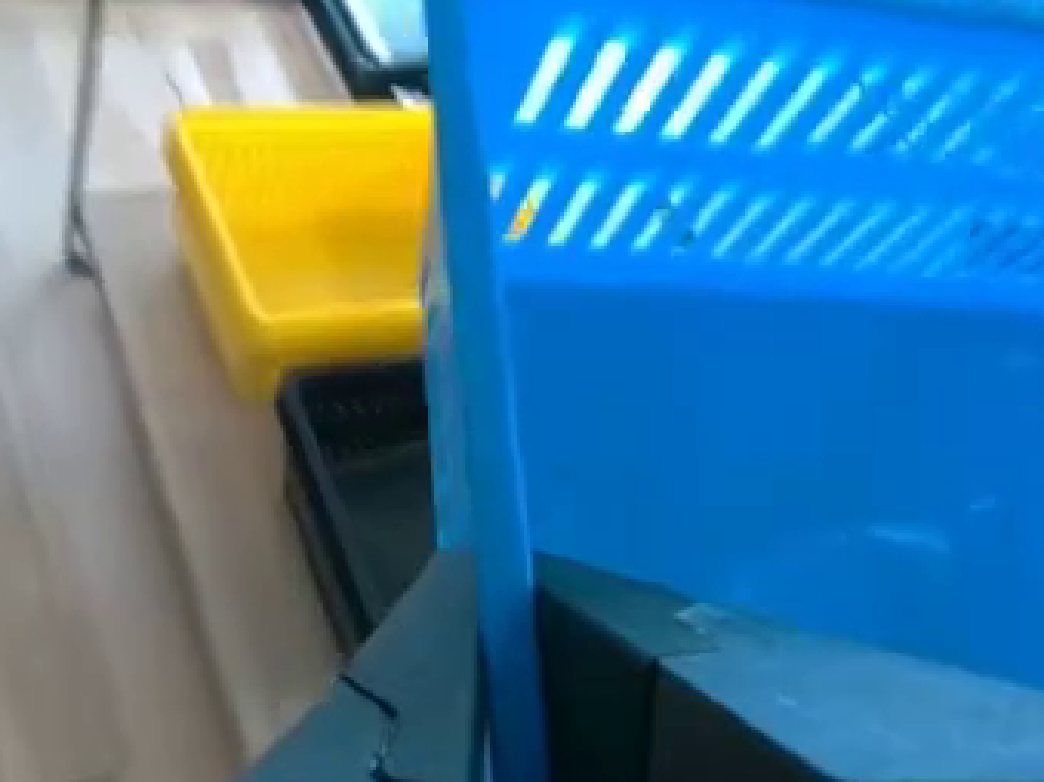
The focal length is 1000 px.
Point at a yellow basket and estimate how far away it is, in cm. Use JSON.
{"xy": [300, 177], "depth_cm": 48.1}
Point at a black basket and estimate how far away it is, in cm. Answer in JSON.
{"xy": [349, 407], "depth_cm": 43.4}
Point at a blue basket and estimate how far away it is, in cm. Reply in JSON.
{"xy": [894, 278], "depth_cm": 21.1}
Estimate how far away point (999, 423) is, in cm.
21.4
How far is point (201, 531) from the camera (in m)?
0.429
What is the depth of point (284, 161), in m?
0.461
